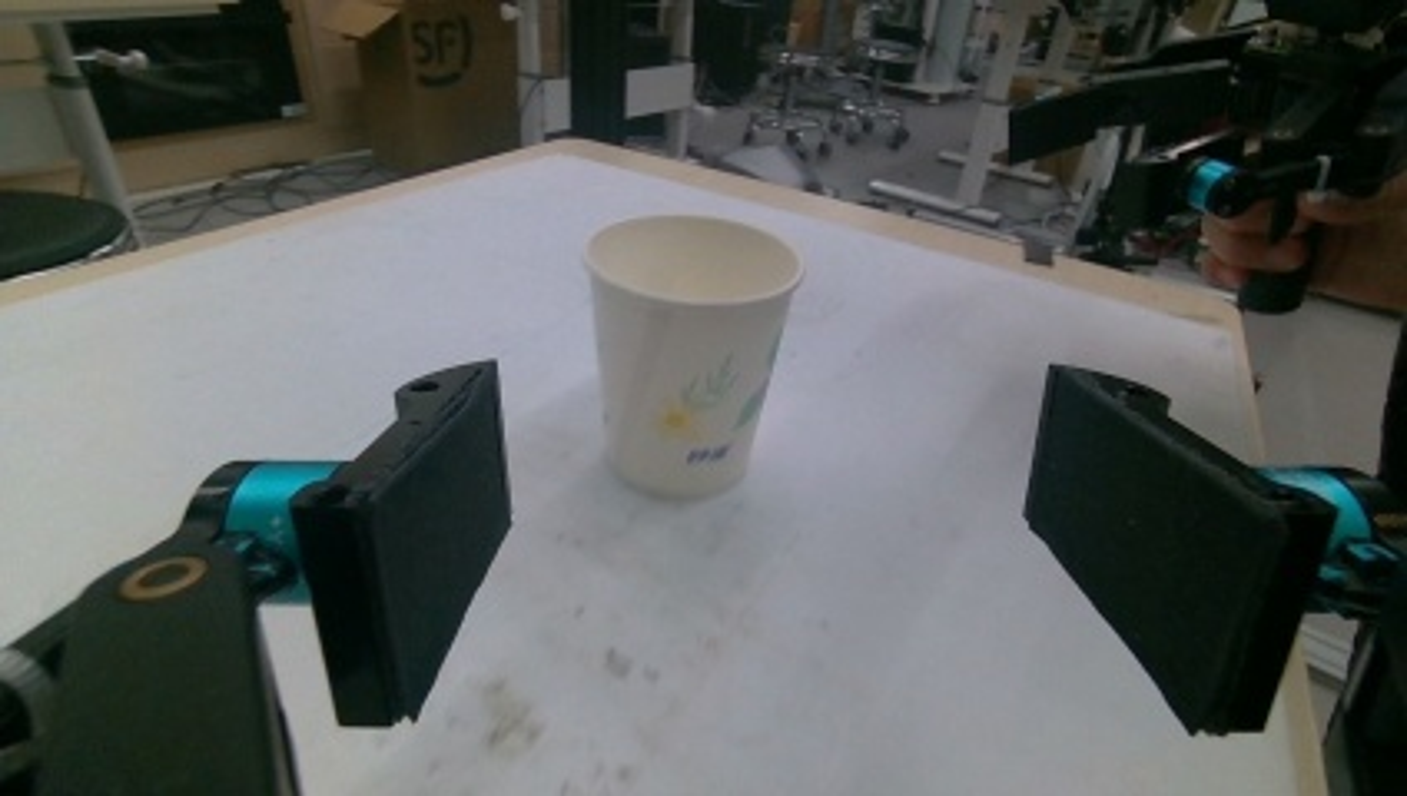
Prompt: Taking the cardboard box located at 436,44 as the fixed target, in which direction, right or left, must the white paper cup travel within the frame?
Response: Left.

Prompt: If the robot picked up the white paper cup and carried it over to the cardboard box located at 436,44, would it move up or down in the image?
Response: Up.

Prompt: Is the white paper cup less than 4 cm wide from edge to edge?
Response: No.

